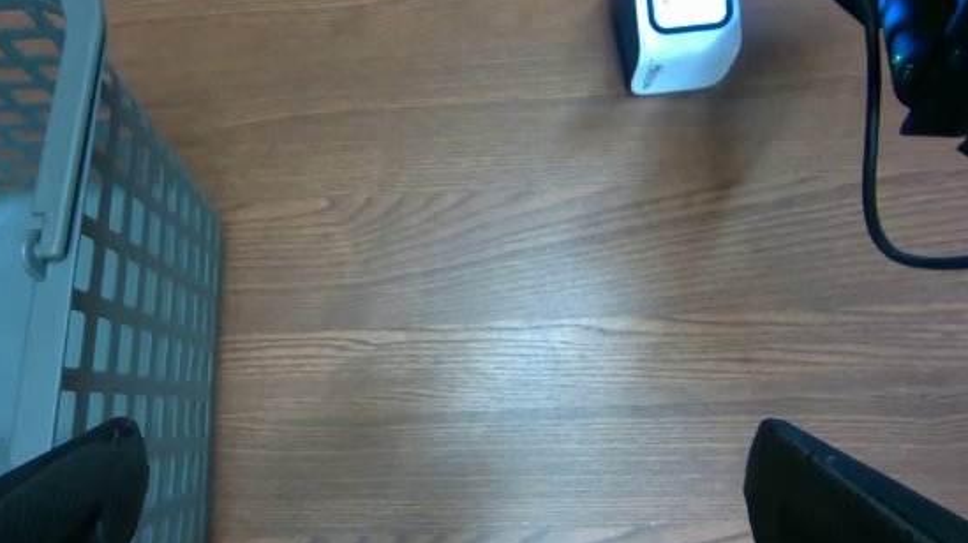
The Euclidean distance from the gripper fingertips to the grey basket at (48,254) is 0.204m.
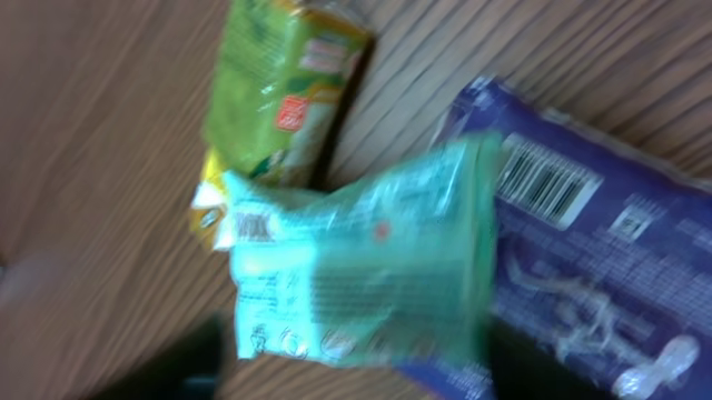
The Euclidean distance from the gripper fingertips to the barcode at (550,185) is 0.082m.
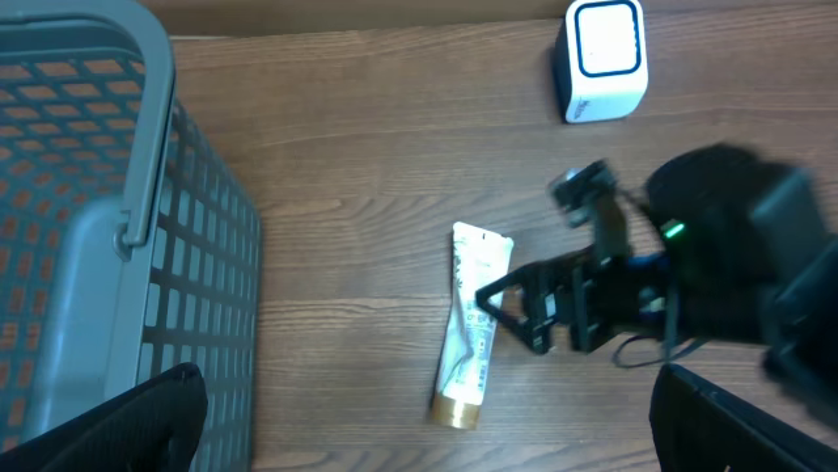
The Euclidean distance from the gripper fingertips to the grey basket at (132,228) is 0.207m.
